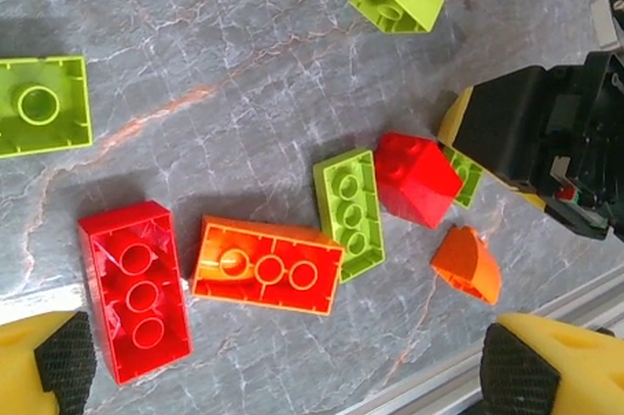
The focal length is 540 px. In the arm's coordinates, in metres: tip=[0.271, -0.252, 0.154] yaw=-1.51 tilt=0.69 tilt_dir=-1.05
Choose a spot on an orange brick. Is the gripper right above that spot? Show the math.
Orange brick: pixel (267, 267)
Where the gripper would land: (73, 181)
Gap right in the image ≈ 0.073 m
Gap up in the image ≈ -0.046 m
Image right, in the arm's axes = (cos(yaw), sin(yaw)) = (cos(-1.51), sin(-1.51)) = (0.061, -0.998)
Image up, in the arm's axes = (-sin(yaw), cos(yaw)) = (0.998, 0.061)
Move = gap right · image right + gap up · image up = 0.073 · (0.061, -0.998) + (-0.046) · (0.998, 0.061) = (-0.041, -0.076) m
Target = tip + move = (0.271, -0.252) + (-0.041, -0.076) = (0.230, -0.328) m
Length of the move = √((-0.041)² + (-0.076)²) = 0.086 m
Lined up (within 0.02 m)? 0.086 ≥ 0.02, so no
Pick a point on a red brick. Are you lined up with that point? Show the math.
Red brick: pixel (135, 287)
Where the gripper would land: (73, 181)
Gap right in the image ≈ 0.016 m
Gap up in the image ≈ -0.041 m
Image right, in the arm's axes = (cos(yaw), sin(yaw)) = (cos(-1.51), sin(-1.51)) = (0.061, -0.998)
Image up, in the arm's axes = (-sin(yaw), cos(yaw)) = (0.998, 0.061)
Move = gap right · image right + gap up · image up = 0.016 · (0.061, -0.998) + (-0.041) · (0.998, 0.061) = (-0.040, -0.018) m
Target = tip + move = (0.271, -0.252) + (-0.040, -0.018) = (0.231, -0.270) m
Length of the move = √((-0.040)² + (-0.018)²) = 0.044 m
Lined up (within 0.02 m)? 0.044 ≥ 0.02, so no
